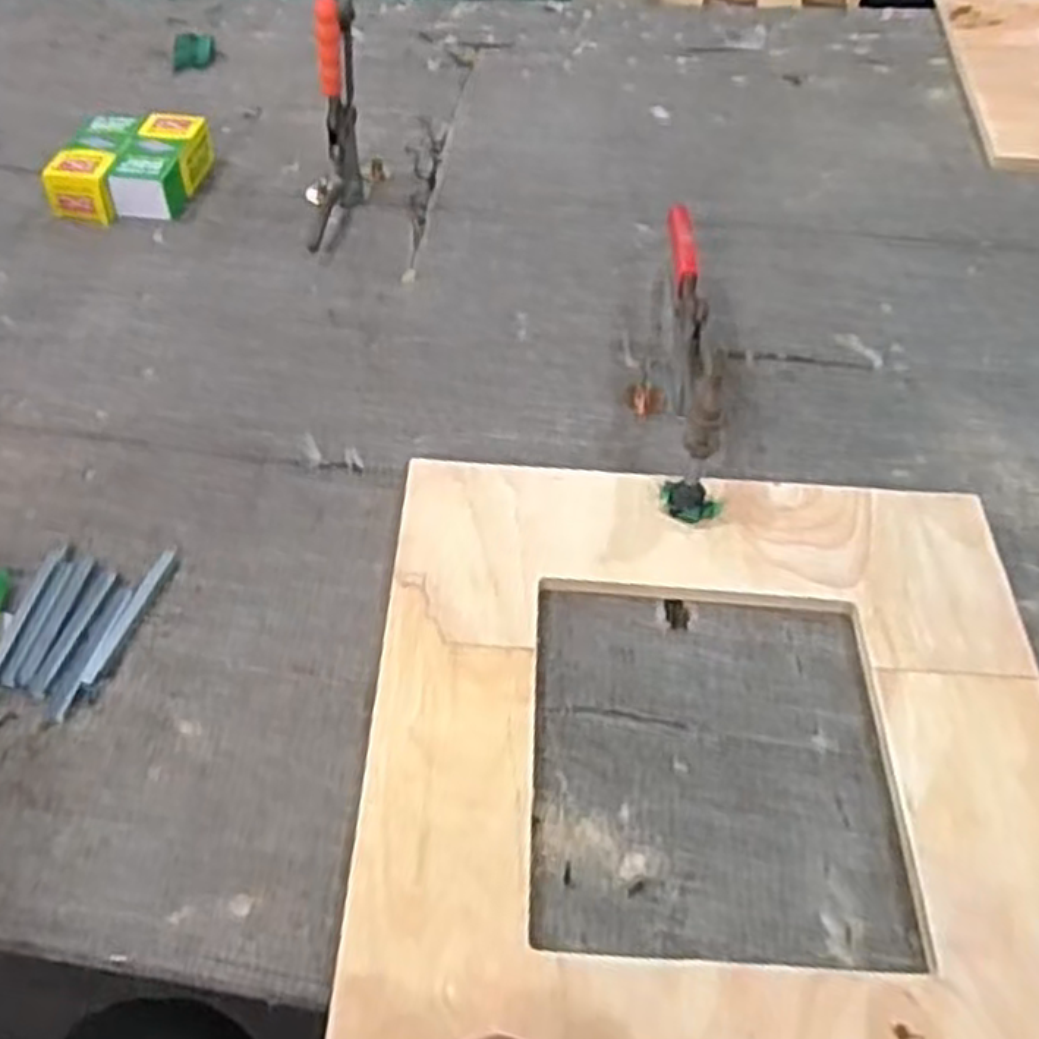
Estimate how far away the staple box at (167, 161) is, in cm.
106.6
